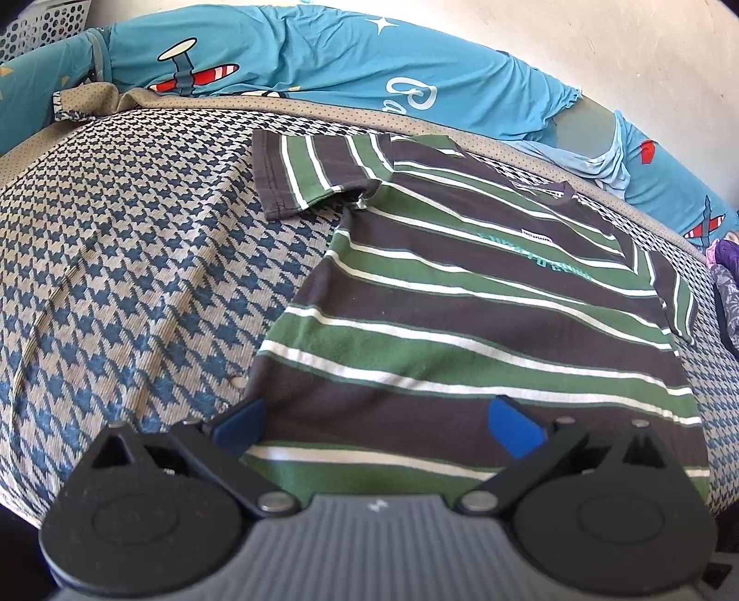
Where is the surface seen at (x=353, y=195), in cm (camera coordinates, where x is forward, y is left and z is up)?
(28.1, 2.1, 10.5)

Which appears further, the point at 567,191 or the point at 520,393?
the point at 567,191

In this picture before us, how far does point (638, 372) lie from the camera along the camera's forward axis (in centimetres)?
22.5

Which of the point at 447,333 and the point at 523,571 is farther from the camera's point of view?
the point at 447,333

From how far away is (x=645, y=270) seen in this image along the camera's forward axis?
1.205ft

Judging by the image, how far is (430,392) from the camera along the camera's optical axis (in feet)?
0.595

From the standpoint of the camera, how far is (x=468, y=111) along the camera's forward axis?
1.497 feet

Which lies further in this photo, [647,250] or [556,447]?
[647,250]

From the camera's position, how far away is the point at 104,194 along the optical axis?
0.237 metres

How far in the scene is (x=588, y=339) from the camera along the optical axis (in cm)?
23.8

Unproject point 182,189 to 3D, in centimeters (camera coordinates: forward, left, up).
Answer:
(27.0, 18.3, 12.1)

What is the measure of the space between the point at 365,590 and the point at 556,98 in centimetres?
64.0

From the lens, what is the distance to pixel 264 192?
277 millimetres

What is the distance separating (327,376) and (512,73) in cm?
54.3

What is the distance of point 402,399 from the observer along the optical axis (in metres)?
0.175

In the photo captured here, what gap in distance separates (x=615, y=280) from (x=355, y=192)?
301 mm

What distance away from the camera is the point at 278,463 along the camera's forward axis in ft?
0.448

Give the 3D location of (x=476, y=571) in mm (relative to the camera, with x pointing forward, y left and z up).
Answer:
(41, -15, -39)

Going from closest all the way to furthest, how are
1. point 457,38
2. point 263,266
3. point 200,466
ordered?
point 200,466 < point 263,266 < point 457,38

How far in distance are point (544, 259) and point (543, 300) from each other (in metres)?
0.085

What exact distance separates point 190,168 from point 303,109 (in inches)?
8.53

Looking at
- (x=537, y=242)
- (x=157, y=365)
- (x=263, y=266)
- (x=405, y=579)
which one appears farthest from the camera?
(x=537, y=242)

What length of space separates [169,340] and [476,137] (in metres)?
0.492
